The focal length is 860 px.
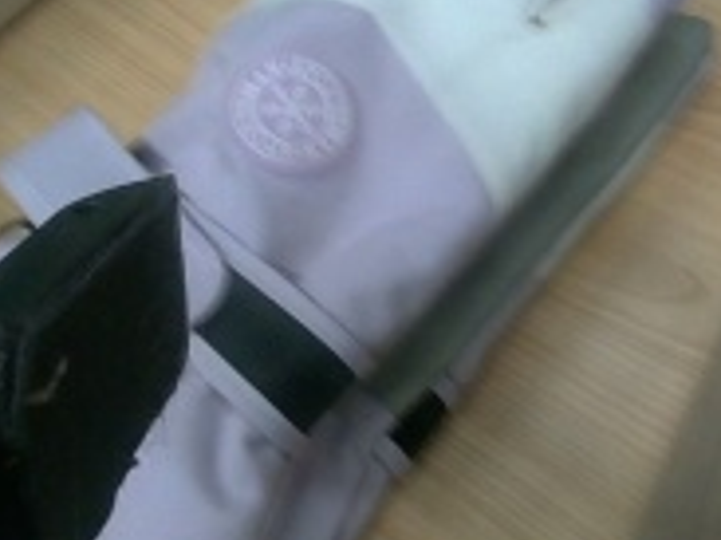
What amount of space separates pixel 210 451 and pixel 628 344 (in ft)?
0.37

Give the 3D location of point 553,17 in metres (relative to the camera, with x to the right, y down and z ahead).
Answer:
(0.048, -0.062, 0.203)

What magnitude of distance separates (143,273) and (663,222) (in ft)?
0.64

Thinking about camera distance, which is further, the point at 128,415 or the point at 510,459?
the point at 510,459

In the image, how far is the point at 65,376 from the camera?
7.3cm

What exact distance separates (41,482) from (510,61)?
15.8cm

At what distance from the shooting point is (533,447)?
0.22 m

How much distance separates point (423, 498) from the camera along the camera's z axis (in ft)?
0.73

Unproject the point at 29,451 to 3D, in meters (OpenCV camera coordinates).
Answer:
(-0.025, 0.014, 0.069)

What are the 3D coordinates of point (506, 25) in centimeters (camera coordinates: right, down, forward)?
(3.6, -6.0, 20.3)

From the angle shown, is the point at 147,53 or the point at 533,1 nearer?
the point at 533,1

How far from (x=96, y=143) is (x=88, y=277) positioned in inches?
5.38

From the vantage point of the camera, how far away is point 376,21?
20.6 centimetres

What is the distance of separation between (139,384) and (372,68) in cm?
13.1

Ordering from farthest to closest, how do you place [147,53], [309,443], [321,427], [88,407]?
[147,53] → [321,427] → [309,443] → [88,407]

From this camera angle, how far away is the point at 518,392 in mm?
230

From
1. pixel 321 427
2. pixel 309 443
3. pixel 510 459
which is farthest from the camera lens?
pixel 510 459

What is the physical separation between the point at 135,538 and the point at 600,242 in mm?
144

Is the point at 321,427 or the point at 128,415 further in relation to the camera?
the point at 321,427

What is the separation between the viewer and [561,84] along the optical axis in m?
0.20

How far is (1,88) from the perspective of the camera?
325 millimetres

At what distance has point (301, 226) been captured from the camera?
7.59 inches

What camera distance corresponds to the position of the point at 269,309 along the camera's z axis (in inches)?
7.11
